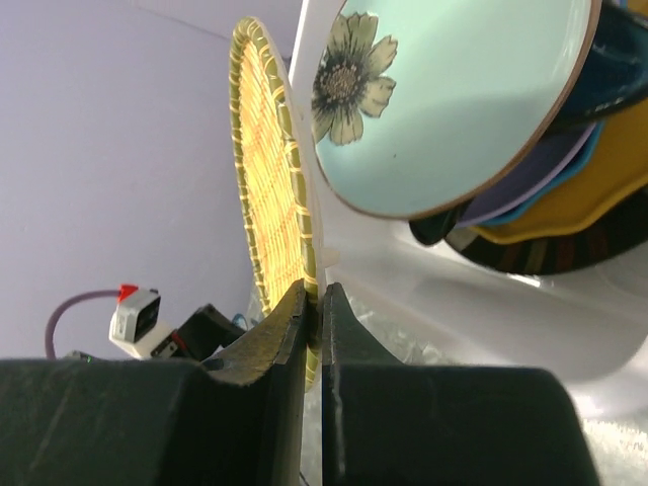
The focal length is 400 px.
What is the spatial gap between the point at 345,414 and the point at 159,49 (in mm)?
861

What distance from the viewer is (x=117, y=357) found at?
789 mm

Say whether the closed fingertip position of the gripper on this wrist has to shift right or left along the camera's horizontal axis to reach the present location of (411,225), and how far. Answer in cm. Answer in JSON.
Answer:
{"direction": "right", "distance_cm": 5.5}

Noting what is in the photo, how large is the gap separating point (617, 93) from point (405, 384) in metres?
0.201

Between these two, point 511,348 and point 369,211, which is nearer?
point 511,348

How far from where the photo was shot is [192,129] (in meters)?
0.790

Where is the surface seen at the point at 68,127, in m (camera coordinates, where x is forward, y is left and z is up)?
(0.689, 0.461, 0.199)

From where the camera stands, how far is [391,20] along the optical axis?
27.9 cm

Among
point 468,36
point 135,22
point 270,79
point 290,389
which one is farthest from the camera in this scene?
point 135,22

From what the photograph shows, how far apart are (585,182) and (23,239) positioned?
0.823 metres

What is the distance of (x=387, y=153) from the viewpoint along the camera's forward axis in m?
0.266

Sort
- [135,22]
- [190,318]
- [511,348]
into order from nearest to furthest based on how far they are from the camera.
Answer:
1. [511,348]
2. [190,318]
3. [135,22]

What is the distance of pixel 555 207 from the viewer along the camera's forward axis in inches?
9.86

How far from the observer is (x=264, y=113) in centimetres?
19.2

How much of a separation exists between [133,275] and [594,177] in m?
0.783

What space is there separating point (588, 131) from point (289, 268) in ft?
0.566

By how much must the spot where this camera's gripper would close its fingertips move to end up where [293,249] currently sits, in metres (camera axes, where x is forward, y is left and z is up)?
(0.031, 0.012, 0.015)

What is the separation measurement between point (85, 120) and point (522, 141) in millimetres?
755

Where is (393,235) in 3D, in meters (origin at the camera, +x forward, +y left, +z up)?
(0.441, -0.068, 0.006)

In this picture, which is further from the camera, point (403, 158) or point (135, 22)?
point (135, 22)

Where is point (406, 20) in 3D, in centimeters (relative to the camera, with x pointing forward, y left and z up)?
(26.9, -5.1, 15.0)

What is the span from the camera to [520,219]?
26.3 cm

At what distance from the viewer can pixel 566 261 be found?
0.244 m

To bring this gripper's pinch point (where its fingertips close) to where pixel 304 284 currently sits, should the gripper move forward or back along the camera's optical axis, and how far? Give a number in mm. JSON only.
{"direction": "back", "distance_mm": 18}

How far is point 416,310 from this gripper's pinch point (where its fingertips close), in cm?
8.3

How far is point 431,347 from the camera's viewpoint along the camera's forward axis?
16.33 inches

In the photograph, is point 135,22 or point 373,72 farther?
point 135,22
